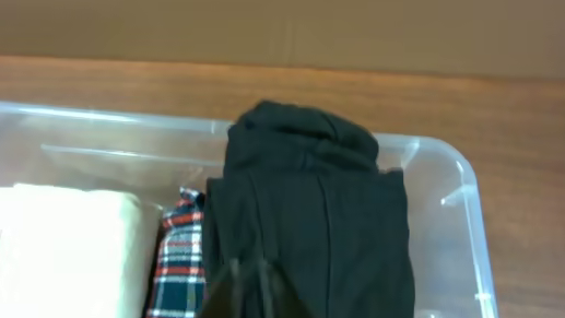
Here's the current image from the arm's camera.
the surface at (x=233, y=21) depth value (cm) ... 35
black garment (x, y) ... (x=318, y=212)
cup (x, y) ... Not in this picture
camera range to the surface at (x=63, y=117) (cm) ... 22
